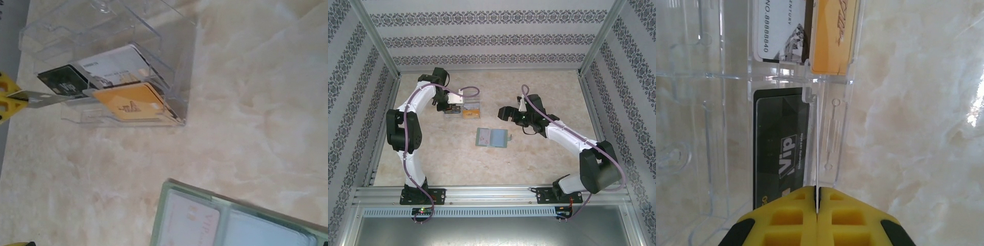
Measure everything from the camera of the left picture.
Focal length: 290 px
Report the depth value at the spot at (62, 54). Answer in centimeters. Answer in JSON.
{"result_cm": 50.6}
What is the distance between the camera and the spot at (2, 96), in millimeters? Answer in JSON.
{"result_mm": 296}
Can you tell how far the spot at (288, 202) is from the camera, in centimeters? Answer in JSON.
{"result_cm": 19.8}
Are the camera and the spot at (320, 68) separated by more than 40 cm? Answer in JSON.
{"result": false}
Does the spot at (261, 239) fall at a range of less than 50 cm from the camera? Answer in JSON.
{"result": true}
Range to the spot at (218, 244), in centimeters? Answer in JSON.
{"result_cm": 22.2}
